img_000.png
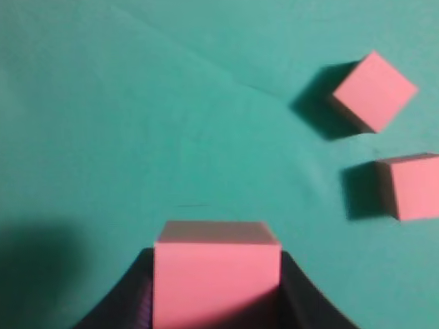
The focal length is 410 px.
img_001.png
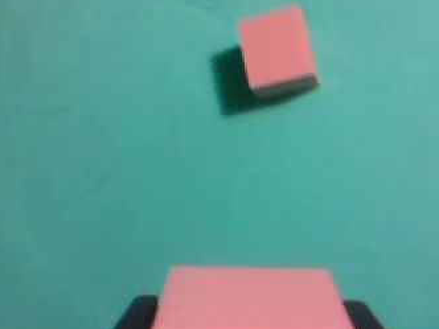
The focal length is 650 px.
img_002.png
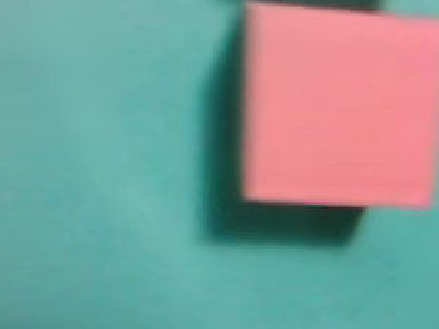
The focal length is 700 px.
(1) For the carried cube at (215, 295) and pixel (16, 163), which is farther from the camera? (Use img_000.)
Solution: Pixel (16, 163)
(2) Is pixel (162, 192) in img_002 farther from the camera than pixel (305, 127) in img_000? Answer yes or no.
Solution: No
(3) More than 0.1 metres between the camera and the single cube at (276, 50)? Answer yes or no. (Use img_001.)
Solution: Yes
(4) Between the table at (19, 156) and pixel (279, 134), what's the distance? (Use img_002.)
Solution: Around 0.054 metres
